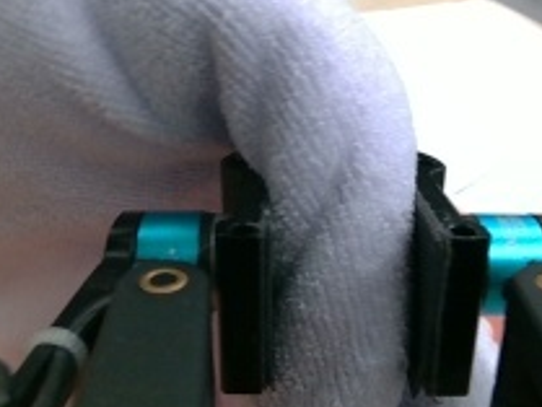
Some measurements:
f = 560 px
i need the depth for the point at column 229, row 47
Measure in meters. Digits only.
0.081
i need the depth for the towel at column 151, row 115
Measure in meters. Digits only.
0.092
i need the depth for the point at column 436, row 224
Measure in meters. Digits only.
0.080
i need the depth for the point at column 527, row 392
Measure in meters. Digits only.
0.071
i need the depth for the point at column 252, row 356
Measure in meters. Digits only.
0.082
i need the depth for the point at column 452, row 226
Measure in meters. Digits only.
0.078
